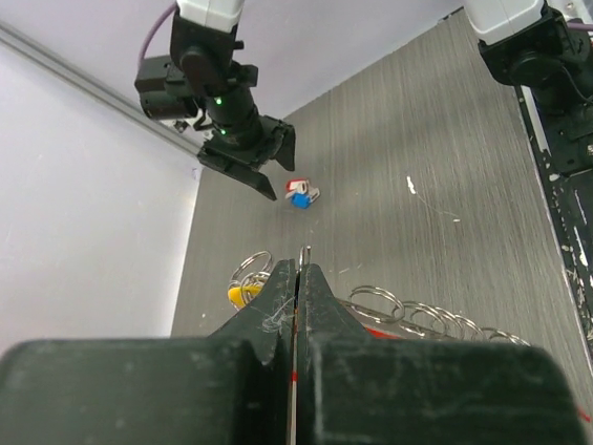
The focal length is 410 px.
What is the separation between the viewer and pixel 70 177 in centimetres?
80.0

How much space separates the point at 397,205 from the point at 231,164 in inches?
9.12

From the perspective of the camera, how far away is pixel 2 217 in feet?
2.280

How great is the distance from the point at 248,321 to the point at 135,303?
0.811m

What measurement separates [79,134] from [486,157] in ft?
2.500

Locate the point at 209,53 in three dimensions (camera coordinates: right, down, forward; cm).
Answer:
(-8.2, -16.0, 38.6)

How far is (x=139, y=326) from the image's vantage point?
2.682ft

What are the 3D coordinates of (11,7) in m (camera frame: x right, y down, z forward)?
(-0.510, -0.384, 0.733)

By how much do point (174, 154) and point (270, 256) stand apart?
1.480 feet

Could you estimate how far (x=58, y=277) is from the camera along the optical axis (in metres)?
0.734

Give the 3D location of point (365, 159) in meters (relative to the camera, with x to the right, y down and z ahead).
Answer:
(0.108, -0.099, 0.643)

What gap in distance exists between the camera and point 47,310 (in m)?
0.706

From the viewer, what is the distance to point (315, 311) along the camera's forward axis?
0.096 m

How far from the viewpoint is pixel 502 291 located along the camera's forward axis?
42.3 centimetres

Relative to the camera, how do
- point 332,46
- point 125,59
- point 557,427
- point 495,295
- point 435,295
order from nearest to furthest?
point 557,427 < point 495,295 < point 435,295 < point 332,46 < point 125,59

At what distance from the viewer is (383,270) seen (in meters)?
0.537

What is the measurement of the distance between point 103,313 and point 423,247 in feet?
1.975

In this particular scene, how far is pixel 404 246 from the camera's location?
20.84 inches

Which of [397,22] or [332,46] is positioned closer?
[397,22]

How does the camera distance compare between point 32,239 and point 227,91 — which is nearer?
point 227,91

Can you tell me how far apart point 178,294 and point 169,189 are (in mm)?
253

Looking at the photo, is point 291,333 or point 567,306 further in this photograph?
point 567,306

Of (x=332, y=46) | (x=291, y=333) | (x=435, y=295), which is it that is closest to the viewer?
(x=291, y=333)
